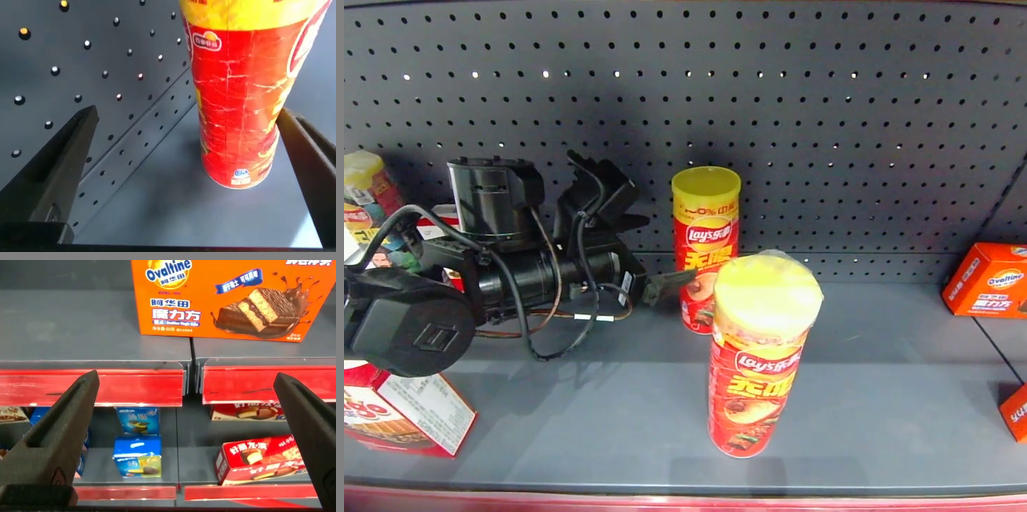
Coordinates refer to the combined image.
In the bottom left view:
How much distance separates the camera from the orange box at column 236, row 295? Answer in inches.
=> 8.1 in
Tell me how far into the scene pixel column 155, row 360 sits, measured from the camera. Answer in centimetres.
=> 22.8 cm
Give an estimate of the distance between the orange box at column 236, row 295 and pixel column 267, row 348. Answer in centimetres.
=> 6.7 cm
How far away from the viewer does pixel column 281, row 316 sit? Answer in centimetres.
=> 21.6 cm
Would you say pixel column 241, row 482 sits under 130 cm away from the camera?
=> yes
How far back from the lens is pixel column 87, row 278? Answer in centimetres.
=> 33.0 cm
